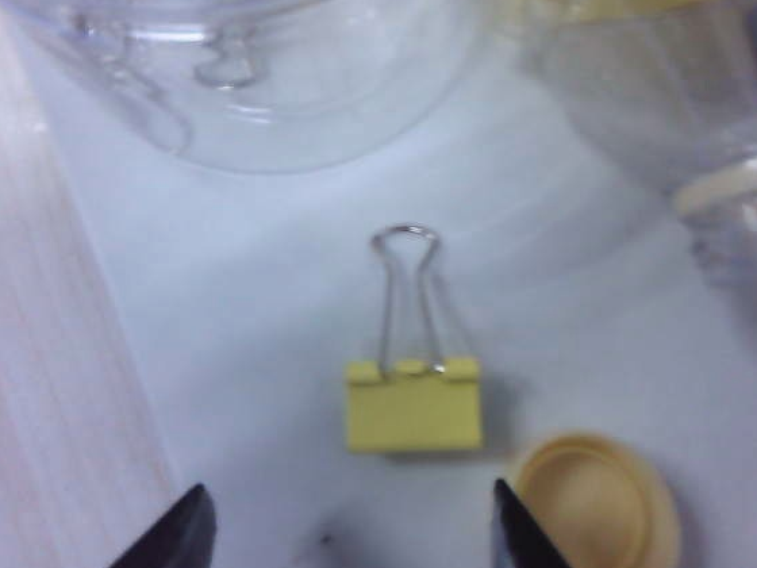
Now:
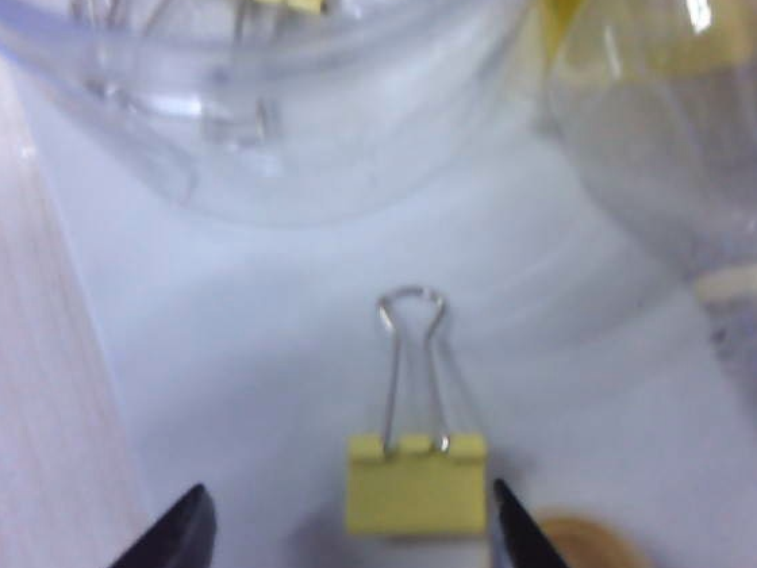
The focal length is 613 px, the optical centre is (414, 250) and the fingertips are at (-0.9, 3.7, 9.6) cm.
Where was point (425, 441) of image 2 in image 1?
[419, 365]
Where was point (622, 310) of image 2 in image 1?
[611, 236]
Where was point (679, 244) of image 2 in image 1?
[659, 165]
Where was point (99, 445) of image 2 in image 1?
[120, 398]
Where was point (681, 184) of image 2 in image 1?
[659, 107]
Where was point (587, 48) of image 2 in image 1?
out of view
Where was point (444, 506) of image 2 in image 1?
[440, 423]
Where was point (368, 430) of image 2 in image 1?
[365, 356]
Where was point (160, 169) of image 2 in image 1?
[155, 120]
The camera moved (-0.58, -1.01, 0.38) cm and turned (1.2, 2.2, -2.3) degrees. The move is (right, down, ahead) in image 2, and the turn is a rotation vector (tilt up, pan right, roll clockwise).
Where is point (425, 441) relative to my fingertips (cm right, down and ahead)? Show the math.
Match in image 1: (419, 365)
Lens distortion: small
Corrected for the turn = (419, 365) rotated by (-1.2, -2.2, 2.3) degrees = (391, 378)
Shift in y = 378 - 441 = -63 px
Pixels from centre = 378 - 250 = 128 px
Depth = (focal length × move down - pixels from centre × move ahead) / shift = (613 × (-1.01) - 128 × 0.38) / (-63) = (-619.13 - 48.64) / (-63) = -667.77 / (-63) = 10.6 cm
Right of the camera = (x - centre x) × depth / focal length = (425 - 414) × 10.6 / 613 = 0.2 cm
Down from the camera = (y - centre y) × depth / focal length = (441 - 250) × 10.6 / 613 = 3.3 cm
From the fingertips = (right, down, depth) - fingertips = (0.2, 3.3, 10.6) - (-0.9, 3.7, 9.6) = (1.1, -0.4, 1.0) cm
If I closed now, would that point be between the fingertips? maybe
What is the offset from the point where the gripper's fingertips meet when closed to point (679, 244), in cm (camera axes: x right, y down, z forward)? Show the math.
Match in image 1: (659, 165)
Lens distortion: small
Corrected for the turn = (659, 165) rotated by (-1.2, -2.2, 2.3) degrees = (634, 188)
Shift in y = 188 - 244 = -56 px
Pixels from centre = 188 - 250 = -62 px
Depth = (focal length × move down - pixels from centre × move ahead) / shift = (613 × (-1.01) - (-62) × 0.38) / (-56) = (-619.13 - (-23.56)) / (-56) = -595.57 / (-56) = 10.6 cm
Right of the camera = (x - centre x) × depth / focal length = (679 - 414) × 10.6 / 613 = 4.6 cm
Down from the camera = (y - centre y) × depth / focal length = (244 - 250) × 10.6 / 613 = -0.1 cm
From the fingertips = (right, down, depth) - fingertips = (4.6, -0.1, 10.6) - (-0.9, 3.7, 9.6) = (5.5, -3.8, 1.0) cm
If I closed now, would that point be between the fingertips? no
